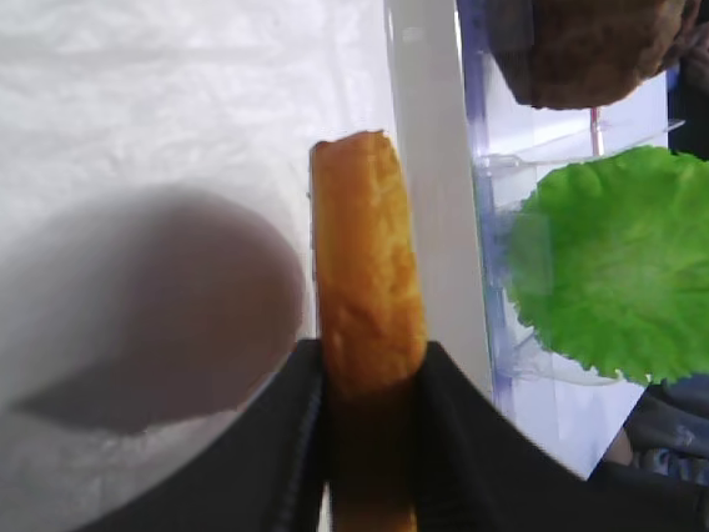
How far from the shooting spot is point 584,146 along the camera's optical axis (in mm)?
397

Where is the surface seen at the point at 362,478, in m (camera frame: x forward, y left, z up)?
(0.108, -0.001, -0.037)

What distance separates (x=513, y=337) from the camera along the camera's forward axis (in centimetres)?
31.7

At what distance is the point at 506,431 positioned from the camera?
8.3cm

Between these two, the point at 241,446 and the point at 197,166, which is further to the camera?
the point at 197,166

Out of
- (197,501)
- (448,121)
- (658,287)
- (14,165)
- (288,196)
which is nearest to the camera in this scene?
(197,501)

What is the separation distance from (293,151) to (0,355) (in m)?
0.10

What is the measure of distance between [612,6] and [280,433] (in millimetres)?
213

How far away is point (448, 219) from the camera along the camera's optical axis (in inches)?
9.53

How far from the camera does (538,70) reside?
0.848ft

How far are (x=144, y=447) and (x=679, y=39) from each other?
240 mm

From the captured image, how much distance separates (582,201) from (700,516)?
26.3 cm

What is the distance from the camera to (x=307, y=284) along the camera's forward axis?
20.1cm

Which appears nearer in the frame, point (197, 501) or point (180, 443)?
point (197, 501)

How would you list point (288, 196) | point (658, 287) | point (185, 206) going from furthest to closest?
1. point (658, 287)
2. point (288, 196)
3. point (185, 206)

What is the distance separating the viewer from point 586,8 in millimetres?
234

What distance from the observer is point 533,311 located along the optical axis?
30.1cm

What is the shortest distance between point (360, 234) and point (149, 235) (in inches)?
2.89

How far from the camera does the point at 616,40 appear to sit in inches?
8.93

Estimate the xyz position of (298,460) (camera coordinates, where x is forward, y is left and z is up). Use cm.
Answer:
(8.0, 0.7, -2.5)

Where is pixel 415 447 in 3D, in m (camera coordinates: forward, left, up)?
(0.106, -0.010, -0.031)

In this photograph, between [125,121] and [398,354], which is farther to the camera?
[125,121]

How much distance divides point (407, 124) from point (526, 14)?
7.6 centimetres
